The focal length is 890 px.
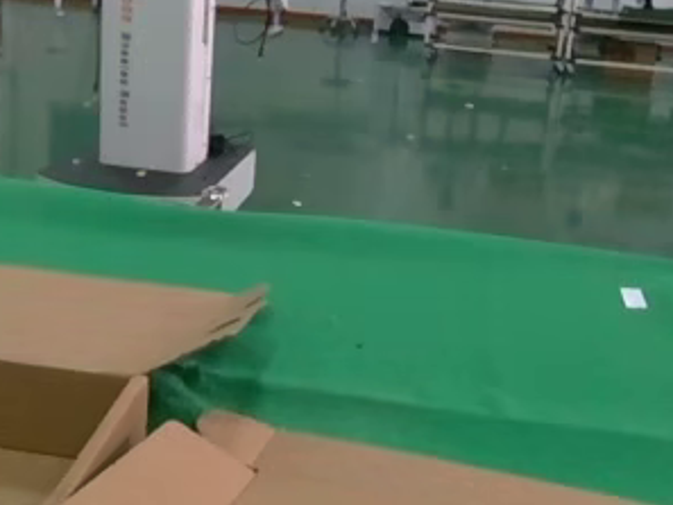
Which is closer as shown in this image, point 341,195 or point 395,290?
point 395,290

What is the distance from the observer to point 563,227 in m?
3.250

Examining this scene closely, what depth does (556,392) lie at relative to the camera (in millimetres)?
568

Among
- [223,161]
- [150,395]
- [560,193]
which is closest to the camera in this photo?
[150,395]

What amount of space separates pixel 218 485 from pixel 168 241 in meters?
0.365

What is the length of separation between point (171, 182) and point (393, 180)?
1261 millimetres

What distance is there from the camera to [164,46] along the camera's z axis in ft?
8.221

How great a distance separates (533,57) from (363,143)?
2.521 m

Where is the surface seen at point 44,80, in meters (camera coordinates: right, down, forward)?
(-1.621, -0.955, 4.796)

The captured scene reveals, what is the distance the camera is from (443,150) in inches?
159.11

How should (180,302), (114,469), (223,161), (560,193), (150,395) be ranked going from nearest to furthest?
(114,469), (150,395), (180,302), (223,161), (560,193)

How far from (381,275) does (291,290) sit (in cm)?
8.1

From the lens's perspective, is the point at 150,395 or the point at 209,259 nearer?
the point at 150,395

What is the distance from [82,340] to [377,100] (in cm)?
439.8

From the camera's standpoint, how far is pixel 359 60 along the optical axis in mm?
5709

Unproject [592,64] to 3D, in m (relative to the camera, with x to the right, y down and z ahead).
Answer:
(1.701, -1.256, 5.896)

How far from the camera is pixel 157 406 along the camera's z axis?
50.8cm

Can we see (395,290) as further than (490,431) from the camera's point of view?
Yes

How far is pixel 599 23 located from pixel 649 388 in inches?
221.84

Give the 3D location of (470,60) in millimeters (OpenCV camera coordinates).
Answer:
(894, -1296, 5918)

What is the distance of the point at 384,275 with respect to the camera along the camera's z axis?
0.718m

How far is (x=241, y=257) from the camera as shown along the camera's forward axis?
73.4 centimetres

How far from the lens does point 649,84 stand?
5.605m
